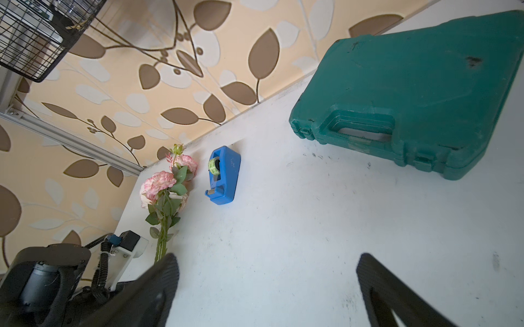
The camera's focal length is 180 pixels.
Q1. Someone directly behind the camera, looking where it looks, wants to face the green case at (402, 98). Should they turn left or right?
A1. Right.

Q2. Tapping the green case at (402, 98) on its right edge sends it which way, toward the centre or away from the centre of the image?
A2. Toward the centre.

